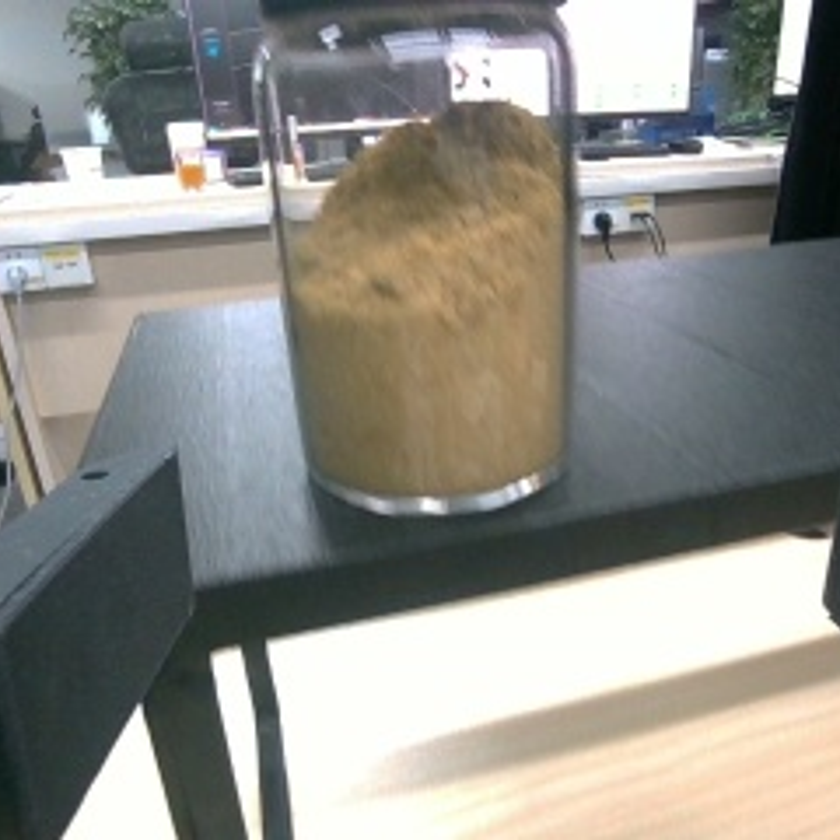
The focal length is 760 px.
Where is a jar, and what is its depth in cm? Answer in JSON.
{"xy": [414, 92], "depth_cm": 18.0}
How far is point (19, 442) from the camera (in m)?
1.744
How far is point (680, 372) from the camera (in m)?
0.295
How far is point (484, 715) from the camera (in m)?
0.401
